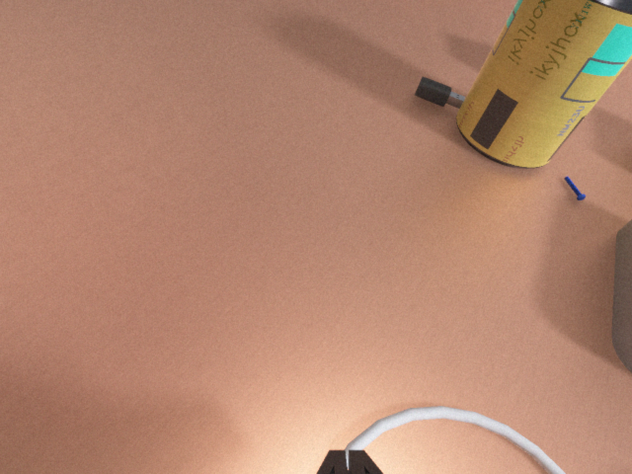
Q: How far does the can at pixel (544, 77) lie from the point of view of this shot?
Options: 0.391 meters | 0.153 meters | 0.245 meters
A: 0.245 meters
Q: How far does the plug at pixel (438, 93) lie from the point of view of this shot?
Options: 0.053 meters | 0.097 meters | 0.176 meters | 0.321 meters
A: 0.321 meters
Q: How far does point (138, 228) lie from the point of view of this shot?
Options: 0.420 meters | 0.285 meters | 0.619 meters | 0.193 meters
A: 0.193 meters
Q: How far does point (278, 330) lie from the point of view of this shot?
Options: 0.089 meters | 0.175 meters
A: 0.175 meters
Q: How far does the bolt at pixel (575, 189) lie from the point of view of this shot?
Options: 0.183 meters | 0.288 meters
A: 0.288 meters
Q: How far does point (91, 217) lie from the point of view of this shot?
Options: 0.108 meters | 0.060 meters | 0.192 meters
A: 0.192 meters
